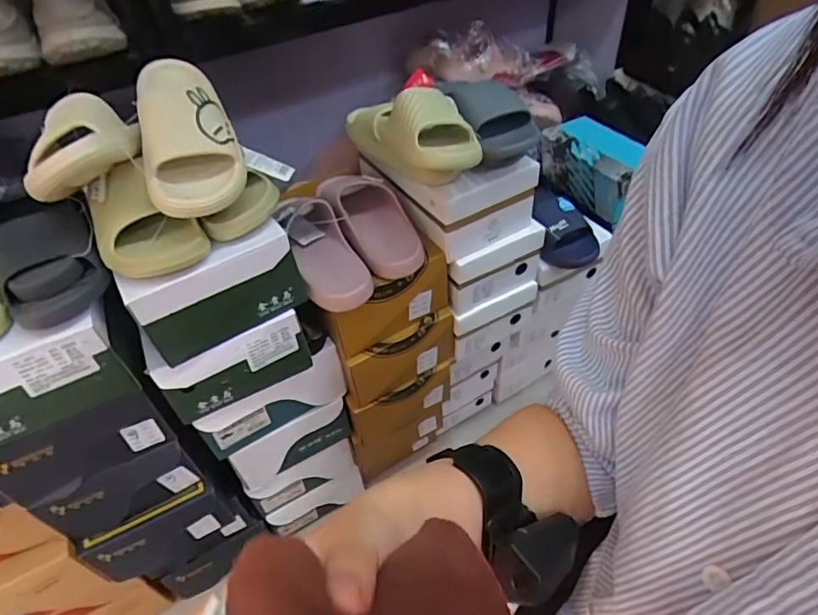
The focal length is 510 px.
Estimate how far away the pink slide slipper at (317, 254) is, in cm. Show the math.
Edge pixels: (301, 196), (350, 310)
Physical size parallel to the image plane ≈ 18.0 cm
Apparent size = √((350 − 301)² + (310 − 196)²) = 124 px
Depth = focal length × physical size ÷ apparent size = 510 × 18.0 ÷ 124 = 74.0 cm
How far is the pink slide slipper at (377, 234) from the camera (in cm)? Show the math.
Edge pixels: (341, 175), (411, 276)
Physical size parallel to the image plane ≈ 18.9 cm
Apparent size = √((411 − 341)² + (276 − 175)²) = 123 px
Depth = focal length × physical size ÷ apparent size = 510 × 18.9 ÷ 123 = 78.4 cm
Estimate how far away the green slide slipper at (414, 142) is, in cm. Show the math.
Edge pixels: (399, 91), (454, 179)
Physical size parallel to the image plane ≈ 15.0 cm
Apparent size = √((454 − 399)² + (179 − 91)²) = 104 px
Depth = focal length × physical size ÷ apparent size = 510 × 15.0 ÷ 104 = 73.6 cm
